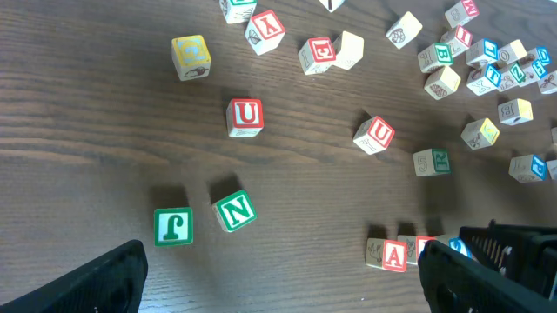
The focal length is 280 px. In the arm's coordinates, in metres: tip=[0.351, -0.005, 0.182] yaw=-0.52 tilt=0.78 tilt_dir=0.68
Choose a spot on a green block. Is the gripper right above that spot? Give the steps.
Green block: at (235, 209)
Spot straight below the gripper: (209, 240)
Offset right in the picture ≈ 0.017 m
Offset up in the picture ≈ 0.027 m
Picture right, in the arm's axes = (cos(yaw), sin(yaw)) = (cos(-0.52), sin(-0.52)) = (0.868, -0.497)
Picture up, in the arm's axes = (-sin(yaw), cos(yaw)) = (0.497, 0.868)
Move = offset right × picture right + offset up × picture up = 0.017 × (0.868, -0.497) + 0.027 × (0.497, 0.868) = (0.028, 0.015) m
Goal = tip + move = (0.351, -0.005) + (0.028, 0.015) = (0.379, 0.010) m
Length of the move = √(0.028² + 0.015²) = 0.032 m
Lined up (within 0.02 m)? 0.032 ≥ 0.02, so no
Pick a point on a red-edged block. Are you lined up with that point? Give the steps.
Red-edged block: at (395, 249)
Spot straight below the gripper: (209, 240)
Offset right in the picture ≈ 0.190 m
Offset up in the picture ≈ -0.009 m
Picture right, in the arm's axes = (cos(yaw), sin(yaw)) = (cos(-0.52), sin(-0.52)) = (0.868, -0.497)
Picture up, in the arm's axes = (-sin(yaw), cos(yaw)) = (0.497, 0.868)
Move = offset right × picture right + offset up × picture up = 0.190 × (0.868, -0.497) + (-0.009) × (0.497, 0.868) = (0.160, -0.102) m
Goal = tip + move = (0.351, -0.005) + (0.160, -0.102) = (0.511, -0.107) m
Length of the move = √(0.160² + (-0.102)²) = 0.190 m
Lined up (within 0.02 m)? 0.190 ≥ 0.02, so no
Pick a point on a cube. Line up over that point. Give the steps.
Cube: at (265, 30)
Spot straight below the gripper: (209, 240)
Offset right in the picture ≈ 0.039 m
Offset up in the picture ≈ 0.218 m
Picture right, in the arm's axes = (cos(yaw), sin(yaw)) = (cos(-0.52), sin(-0.52)) = (0.868, -0.497)
Picture up, in the arm's axes = (-sin(yaw), cos(yaw)) = (0.497, 0.868)
Move = offset right × picture right + offset up × picture up = 0.039 × (0.868, -0.497) + 0.218 × (0.497, 0.868) = (0.142, 0.170) m
Goal = tip + move = (0.351, -0.005) + (0.142, 0.170) = (0.493, 0.165) m
Length of the move = √(0.142² + 0.170²) = 0.222 m
Already lined up (within 0.02 m)? 0.222 ≥ 0.02, so no
